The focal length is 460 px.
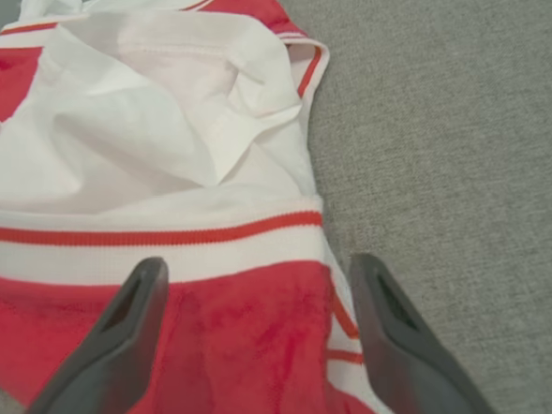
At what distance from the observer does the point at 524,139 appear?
0.521ft

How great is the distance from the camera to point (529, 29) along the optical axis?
19.0cm

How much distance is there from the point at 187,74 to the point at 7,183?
7.8 centimetres

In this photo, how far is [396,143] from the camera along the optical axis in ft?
0.56

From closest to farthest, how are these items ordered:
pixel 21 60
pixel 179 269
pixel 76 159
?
pixel 179 269 → pixel 76 159 → pixel 21 60

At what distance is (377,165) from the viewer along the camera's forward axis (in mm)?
165

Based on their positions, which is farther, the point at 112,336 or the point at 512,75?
the point at 512,75

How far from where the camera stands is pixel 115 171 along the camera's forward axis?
0.14m

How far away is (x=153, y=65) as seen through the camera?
0.591ft

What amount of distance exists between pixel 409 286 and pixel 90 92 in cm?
12.2

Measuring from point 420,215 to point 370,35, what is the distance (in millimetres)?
99

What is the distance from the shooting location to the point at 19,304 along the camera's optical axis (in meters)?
0.12

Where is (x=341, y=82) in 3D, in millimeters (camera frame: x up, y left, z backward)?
(51, -27, -195)

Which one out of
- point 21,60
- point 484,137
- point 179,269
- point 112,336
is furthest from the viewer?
point 21,60

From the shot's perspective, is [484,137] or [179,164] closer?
[179,164]

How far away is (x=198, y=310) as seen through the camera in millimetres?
111

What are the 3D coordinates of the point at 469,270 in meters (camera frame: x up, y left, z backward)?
(-0.019, -0.056, -0.137)

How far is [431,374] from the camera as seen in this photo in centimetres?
7.4

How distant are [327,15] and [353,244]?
13.0 cm

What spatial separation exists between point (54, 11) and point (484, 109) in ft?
0.85

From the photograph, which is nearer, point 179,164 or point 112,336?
point 112,336

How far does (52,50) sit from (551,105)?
176mm

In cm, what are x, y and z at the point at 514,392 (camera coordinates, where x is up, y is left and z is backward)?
(-4.7, -6.0, -11.7)
